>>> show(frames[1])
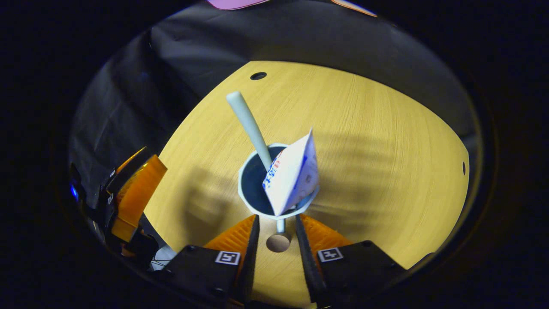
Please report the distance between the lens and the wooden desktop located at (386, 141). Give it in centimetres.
About 22.6 cm.
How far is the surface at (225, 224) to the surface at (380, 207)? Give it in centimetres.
About 31.5 cm.
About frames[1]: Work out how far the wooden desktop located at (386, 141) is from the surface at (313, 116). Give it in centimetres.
About 18.0 cm.
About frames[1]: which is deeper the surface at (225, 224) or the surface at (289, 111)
The surface at (289, 111).
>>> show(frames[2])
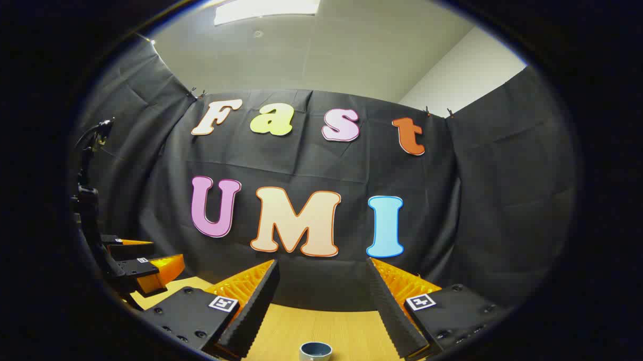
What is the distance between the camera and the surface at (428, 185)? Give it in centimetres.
About 71.9 cm.
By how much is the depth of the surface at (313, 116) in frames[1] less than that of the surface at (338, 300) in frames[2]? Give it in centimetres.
26.4 cm.
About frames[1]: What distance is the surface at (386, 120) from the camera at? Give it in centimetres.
About 24.4 cm.
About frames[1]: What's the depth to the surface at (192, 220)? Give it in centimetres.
About 27.1 cm.
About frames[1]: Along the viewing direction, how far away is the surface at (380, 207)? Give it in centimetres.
About 18.1 cm.
